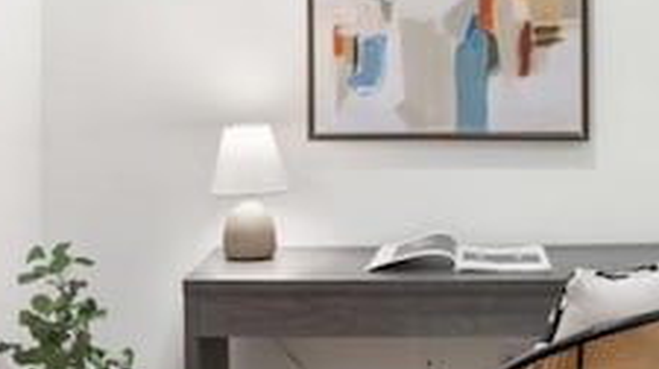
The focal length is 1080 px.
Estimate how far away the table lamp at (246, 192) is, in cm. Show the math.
Endpoints: (248, 123), (248, 262)
Actual span: about 36.5 cm
Span in the image = 262 - 123 = 139 px
Distance from the camera = focal length * actual span / span in the image = 1080 * 36.5 / 139 = 283.6 cm
